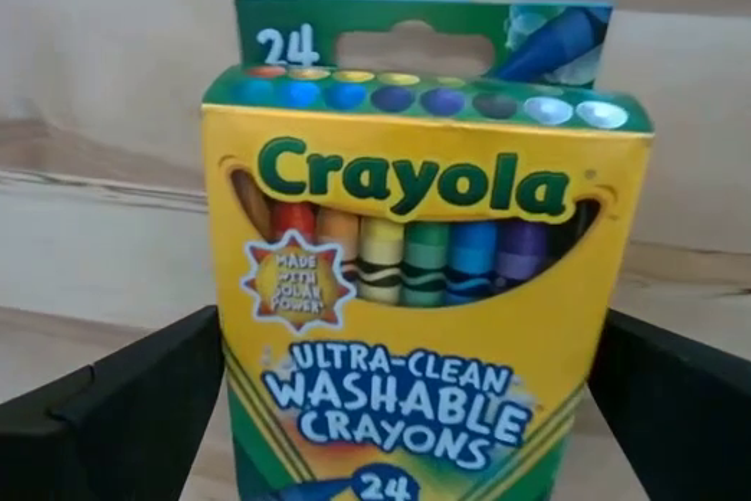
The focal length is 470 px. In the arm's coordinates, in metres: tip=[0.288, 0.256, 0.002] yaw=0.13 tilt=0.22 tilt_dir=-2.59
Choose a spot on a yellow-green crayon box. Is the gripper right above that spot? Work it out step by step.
Yellow-green crayon box: pixel (426, 271)
Going straight down, the gripper lands at: (407, 324)
Offset right in the picture ≈ 0.005 m
Offset up in the picture ≈ 0.024 m
Picture right, in the arm's axes = (cos(yaw), sin(yaw)) = (cos(0.13), sin(0.13)) = (0.992, 0.130)
Picture up, in the arm's axes = (-sin(yaw), cos(yaw)) = (-0.130, 0.992)
Move = offset right · picture right + offset up · picture up = 0.005 · (0.992, 0.130) + 0.024 · (-0.130, 0.992) = (0.002, 0.024) m
New position = tip + move = (0.288, 0.256) + (0.002, 0.024) = (0.290, 0.280) m
Length of the move = √(0.002² + 0.024²) = 0.024 m
Lined up (within 0.02 m)? 0.024 ≥ 0.02, so no
